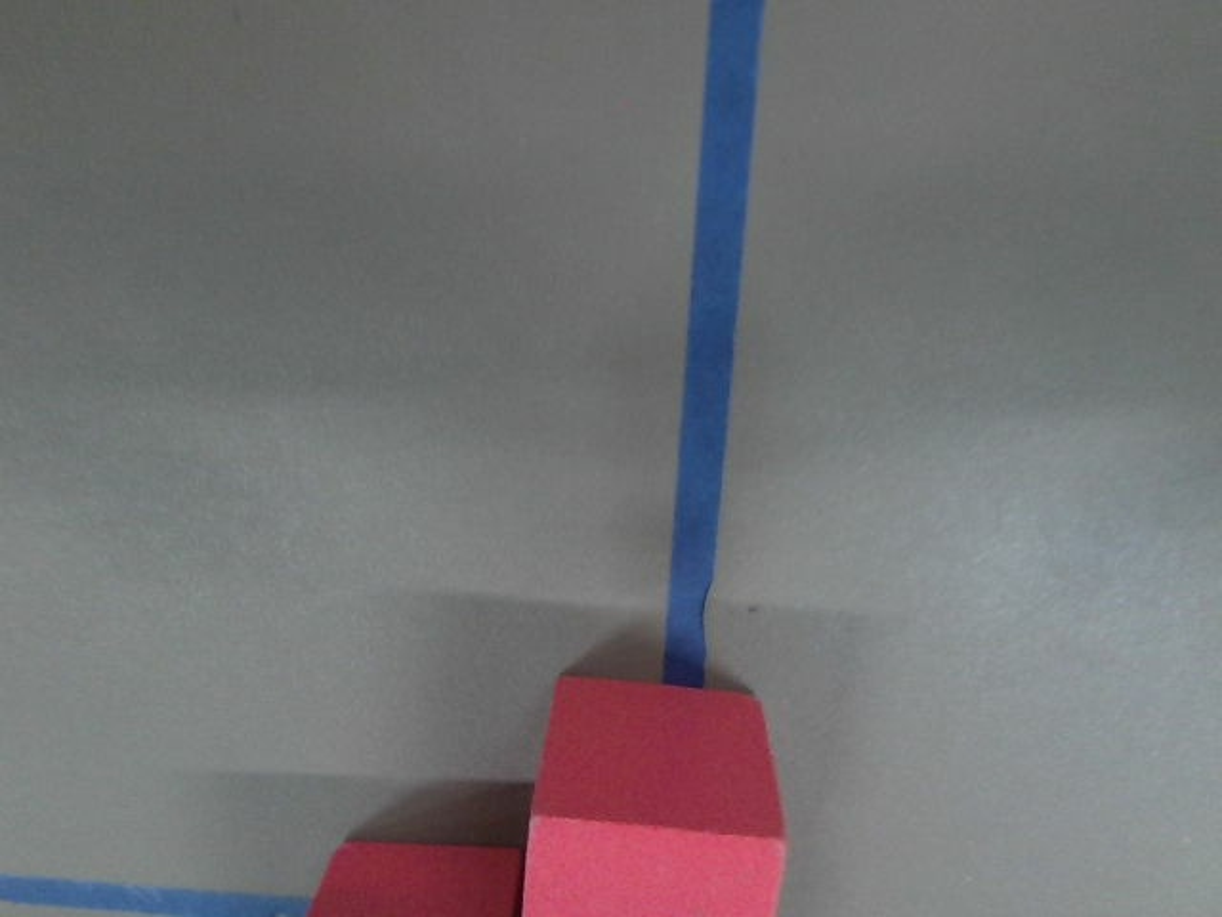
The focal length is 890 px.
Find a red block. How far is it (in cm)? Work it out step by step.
Position in the image: (655, 812)
Edges: (535, 796), (778, 796)
Size in pixels = 778 - 535 = 243 px
True size ≈ 4.5 cm
Depth = focal length · true size / size in pixels = 890 · 4.5 / 243 = 16.5 cm
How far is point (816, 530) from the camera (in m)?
0.20
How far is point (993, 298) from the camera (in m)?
0.18
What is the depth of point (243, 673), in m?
0.22
